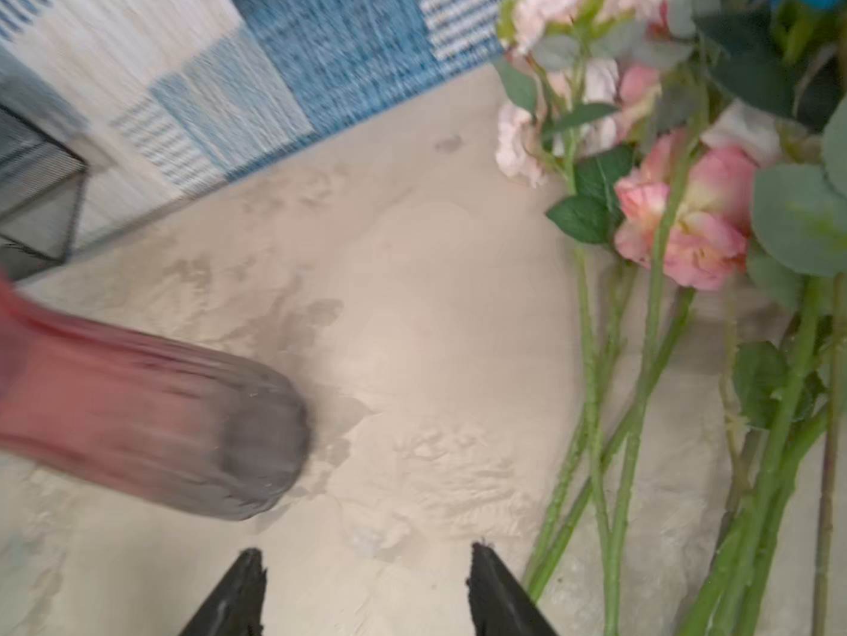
To push the pink rose located at <706, 248> out of the shot without it ever being centred, should the camera turn left or right? Answer in JSON.
=> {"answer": "left"}
Is there more horizontal room between the stem located at <838, 283> and the left edge of the photo than between it and the right edge? Answer in JSON.
=> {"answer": "yes"}
After rotating the image 360 degrees, does the pink rose located at <706, 248> appear to the left of the stem located at <838, 283>? Answer in JSON.
=> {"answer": "yes"}
